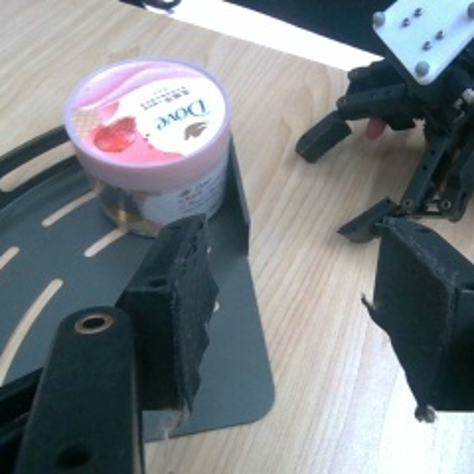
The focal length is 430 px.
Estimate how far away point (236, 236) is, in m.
0.29
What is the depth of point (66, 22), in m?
0.42
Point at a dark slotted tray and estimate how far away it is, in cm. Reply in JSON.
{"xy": [20, 271], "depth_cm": 26.8}
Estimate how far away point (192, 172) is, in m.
0.24
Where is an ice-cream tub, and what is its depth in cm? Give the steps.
Location: (149, 111)
Edge pixels: (83, 166), (229, 118)
Size in pixels = √((229 - 83)² + (166 - 118)²) = 154 px
Real size ≈ 8.7 cm
Depth = focal length · real size / size in pixels = 430 · 8.7 / 154 = 24.3 cm
